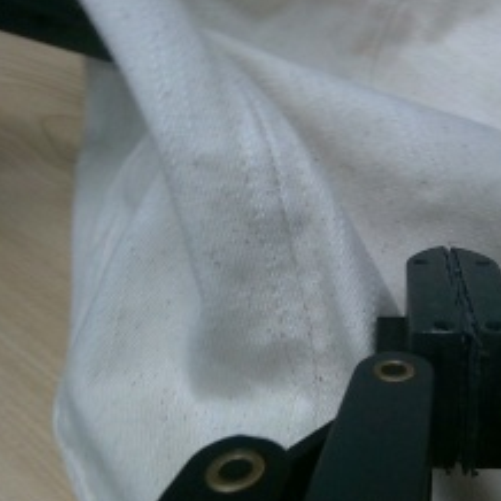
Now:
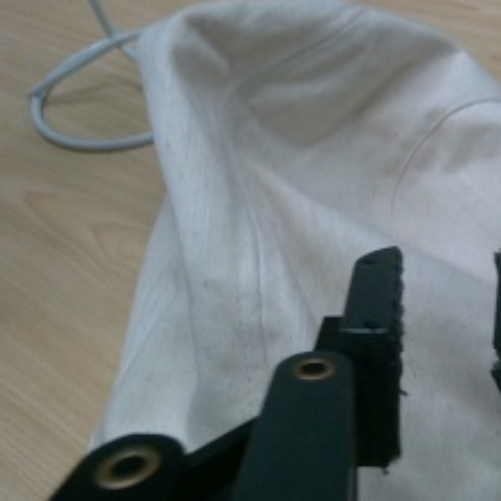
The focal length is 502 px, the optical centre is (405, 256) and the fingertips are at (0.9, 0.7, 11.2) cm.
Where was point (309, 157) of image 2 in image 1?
[267, 32]
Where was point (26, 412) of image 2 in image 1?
out of view
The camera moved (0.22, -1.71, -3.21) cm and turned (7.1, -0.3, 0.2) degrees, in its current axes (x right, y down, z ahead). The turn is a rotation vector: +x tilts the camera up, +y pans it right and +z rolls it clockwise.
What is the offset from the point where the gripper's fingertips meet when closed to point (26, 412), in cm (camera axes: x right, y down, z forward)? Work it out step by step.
In image 1: out of view, so can't triangulate
Depth by eye ≈ 19.4 cm
Right of the camera ≈ -14.9 cm
Down from the camera ≈ 6.1 cm
Offset = (right, down, depth) − fingertips = (-14.9, 6.1, 19.4) − (0.9, 0.7, 11.2) = (-15.8, 5.4, 8.2) cm
Between the fingers? no
